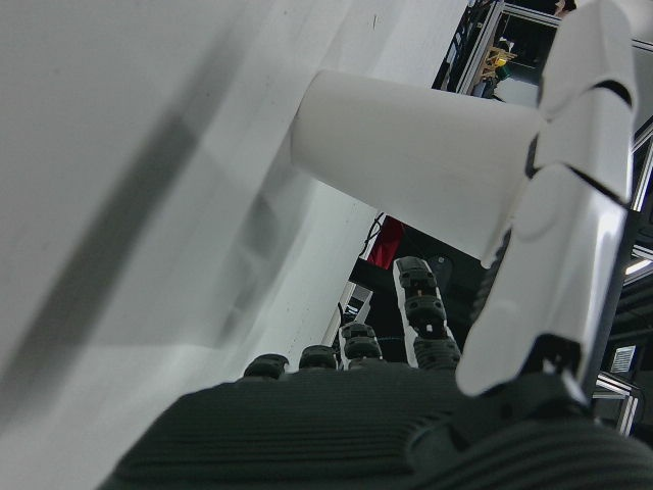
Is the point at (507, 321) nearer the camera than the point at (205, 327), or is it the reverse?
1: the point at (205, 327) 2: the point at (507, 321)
2

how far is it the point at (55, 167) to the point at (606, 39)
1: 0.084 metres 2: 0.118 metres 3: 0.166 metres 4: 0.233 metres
2

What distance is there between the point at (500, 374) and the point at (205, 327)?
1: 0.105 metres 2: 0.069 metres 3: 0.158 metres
3

